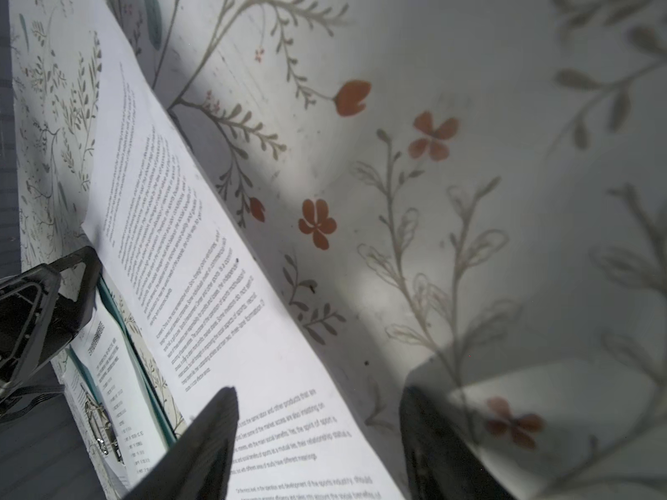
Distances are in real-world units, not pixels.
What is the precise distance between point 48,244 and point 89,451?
0.533 metres

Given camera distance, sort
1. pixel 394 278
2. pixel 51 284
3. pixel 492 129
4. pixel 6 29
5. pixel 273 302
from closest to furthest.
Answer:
pixel 492 129
pixel 394 278
pixel 273 302
pixel 51 284
pixel 6 29

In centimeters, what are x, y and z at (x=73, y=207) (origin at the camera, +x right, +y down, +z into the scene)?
(-25.7, -4.0, 26.3)

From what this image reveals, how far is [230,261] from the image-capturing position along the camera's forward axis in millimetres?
136

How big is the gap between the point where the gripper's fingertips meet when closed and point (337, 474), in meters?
0.058

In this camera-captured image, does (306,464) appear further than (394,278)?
Yes

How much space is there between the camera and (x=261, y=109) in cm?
10.2

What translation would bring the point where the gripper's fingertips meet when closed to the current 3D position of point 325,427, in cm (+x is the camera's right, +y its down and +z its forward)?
(0.2, 2.5, 3.1)

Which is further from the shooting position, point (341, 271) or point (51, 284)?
point (51, 284)

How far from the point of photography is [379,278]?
0.093 metres

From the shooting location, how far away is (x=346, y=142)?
0.285ft

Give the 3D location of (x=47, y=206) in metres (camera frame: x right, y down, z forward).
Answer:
(-0.347, -0.050, 0.321)

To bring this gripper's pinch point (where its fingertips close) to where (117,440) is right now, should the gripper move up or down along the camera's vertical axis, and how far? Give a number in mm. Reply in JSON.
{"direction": "down", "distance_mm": 207}

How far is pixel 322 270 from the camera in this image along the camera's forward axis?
10.5 centimetres

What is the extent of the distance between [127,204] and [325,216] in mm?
169

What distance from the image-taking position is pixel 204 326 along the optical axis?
168 mm

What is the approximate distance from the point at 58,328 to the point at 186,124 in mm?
253

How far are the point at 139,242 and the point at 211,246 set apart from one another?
8.9cm

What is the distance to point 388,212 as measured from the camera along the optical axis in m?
0.085

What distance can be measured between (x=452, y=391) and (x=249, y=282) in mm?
92

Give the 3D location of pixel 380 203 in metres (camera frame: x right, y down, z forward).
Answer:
(0.014, -0.013, 0.086)

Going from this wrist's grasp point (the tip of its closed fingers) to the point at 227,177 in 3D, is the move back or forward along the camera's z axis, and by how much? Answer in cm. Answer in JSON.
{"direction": "forward", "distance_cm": 2.7}

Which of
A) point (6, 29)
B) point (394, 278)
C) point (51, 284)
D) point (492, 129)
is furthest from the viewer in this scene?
point (6, 29)

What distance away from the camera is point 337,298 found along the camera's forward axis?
105mm

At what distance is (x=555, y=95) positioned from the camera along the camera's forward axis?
0.059 metres

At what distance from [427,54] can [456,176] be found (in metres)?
0.029
